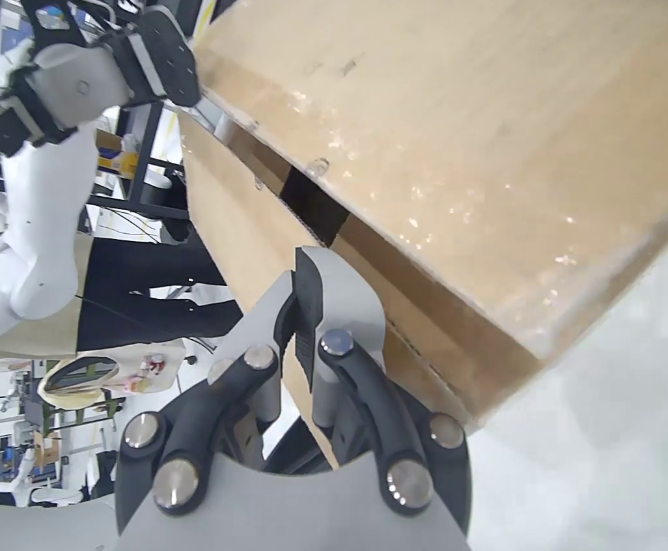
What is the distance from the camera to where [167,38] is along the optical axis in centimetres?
17.6

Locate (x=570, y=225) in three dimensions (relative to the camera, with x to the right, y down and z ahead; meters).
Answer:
(0.062, -0.013, 0.082)

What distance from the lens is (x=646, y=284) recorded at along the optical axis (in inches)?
8.14

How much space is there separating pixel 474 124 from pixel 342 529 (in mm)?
113

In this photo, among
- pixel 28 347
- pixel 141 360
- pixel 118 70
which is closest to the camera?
pixel 118 70

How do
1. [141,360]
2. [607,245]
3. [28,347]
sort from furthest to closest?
[141,360] → [28,347] → [607,245]

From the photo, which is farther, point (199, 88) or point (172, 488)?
point (199, 88)

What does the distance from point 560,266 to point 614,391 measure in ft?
0.685

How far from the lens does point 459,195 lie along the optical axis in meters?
0.097

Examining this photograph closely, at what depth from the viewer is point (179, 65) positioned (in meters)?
0.186

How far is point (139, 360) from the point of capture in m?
1.203

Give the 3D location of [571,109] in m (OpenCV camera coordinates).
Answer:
(0.069, -0.047, 0.087)

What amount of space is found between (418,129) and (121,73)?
226 millimetres

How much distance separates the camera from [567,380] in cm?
24.0

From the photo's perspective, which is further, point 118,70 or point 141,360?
point 141,360

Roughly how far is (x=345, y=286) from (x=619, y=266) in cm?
7.2

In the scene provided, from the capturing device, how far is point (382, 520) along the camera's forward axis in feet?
0.185

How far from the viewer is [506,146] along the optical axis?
0.094 meters

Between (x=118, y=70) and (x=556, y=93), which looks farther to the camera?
(x=118, y=70)

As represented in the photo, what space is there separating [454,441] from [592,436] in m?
0.237

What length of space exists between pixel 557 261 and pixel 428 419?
0.175ft

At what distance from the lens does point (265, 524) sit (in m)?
0.055

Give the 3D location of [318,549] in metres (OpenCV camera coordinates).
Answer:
(-0.003, 0.046, 0.053)
